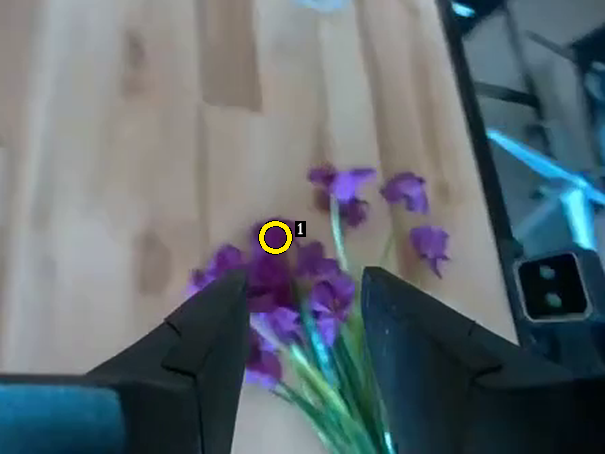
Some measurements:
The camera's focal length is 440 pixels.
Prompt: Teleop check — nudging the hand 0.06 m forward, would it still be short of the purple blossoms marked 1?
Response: Yes

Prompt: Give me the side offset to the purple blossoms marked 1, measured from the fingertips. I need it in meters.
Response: Left 0.008 m

